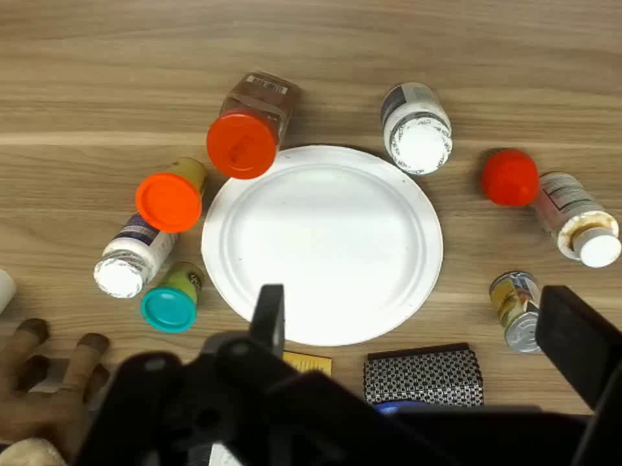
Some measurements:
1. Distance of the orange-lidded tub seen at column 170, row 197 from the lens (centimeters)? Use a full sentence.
The z-distance from the camera to the orange-lidded tub seen at column 170, row 197 is 38.2 centimeters.
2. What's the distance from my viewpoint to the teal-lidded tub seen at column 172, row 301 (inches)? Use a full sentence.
The teal-lidded tub seen at column 172, row 301 sits 17.2 inches from the camera.
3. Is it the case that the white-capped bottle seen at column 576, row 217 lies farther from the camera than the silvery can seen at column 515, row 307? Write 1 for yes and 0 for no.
0
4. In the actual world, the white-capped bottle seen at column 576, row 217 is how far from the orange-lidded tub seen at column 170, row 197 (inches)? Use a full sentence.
Between the white-capped bottle seen at column 576, row 217 and the orange-lidded tub seen at column 170, row 197, the distance is 12.0 inches.
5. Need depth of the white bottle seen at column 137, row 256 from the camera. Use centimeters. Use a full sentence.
The camera sees the white bottle seen at column 137, row 256 at a depth of 39.0 centimeters.
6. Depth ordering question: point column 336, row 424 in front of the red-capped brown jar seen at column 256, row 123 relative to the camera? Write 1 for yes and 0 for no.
1
